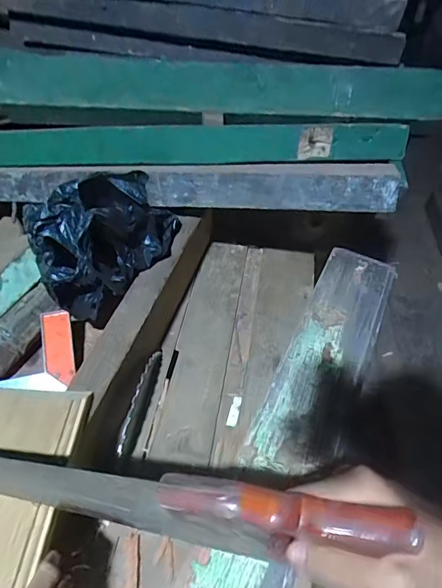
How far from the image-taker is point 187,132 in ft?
2.275

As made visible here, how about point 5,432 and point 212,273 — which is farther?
point 212,273

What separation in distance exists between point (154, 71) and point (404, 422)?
54.65 inches

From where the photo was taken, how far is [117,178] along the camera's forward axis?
516mm

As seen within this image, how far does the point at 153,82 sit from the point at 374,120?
1.291 feet

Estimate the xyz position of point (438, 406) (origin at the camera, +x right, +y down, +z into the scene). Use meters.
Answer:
(0.800, 0.416, 1.492)

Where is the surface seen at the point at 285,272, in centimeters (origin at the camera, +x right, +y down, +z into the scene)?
(12.3, -4.1, 76.9)

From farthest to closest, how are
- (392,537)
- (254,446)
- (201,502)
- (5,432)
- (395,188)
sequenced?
(395,188) > (254,446) > (5,432) > (201,502) > (392,537)

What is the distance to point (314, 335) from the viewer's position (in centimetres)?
60.3

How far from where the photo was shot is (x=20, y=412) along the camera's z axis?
404mm

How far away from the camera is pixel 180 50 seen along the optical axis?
849 millimetres

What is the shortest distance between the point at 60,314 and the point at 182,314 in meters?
0.191

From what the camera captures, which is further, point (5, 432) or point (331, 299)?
point (331, 299)

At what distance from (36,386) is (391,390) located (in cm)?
135.0

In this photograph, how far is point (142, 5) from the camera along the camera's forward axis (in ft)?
2.592

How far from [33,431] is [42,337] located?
0.212 m

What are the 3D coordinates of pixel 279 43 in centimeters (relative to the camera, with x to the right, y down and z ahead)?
(11.6, -49.7, 80.4)

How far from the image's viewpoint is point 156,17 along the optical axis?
79.5 cm

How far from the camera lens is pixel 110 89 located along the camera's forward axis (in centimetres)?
74.5

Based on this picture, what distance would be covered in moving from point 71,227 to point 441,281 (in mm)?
1845

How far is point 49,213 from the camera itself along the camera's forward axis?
1.739 feet

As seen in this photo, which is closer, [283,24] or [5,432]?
[5,432]

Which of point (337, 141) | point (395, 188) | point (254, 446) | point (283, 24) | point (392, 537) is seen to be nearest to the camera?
point (392, 537)
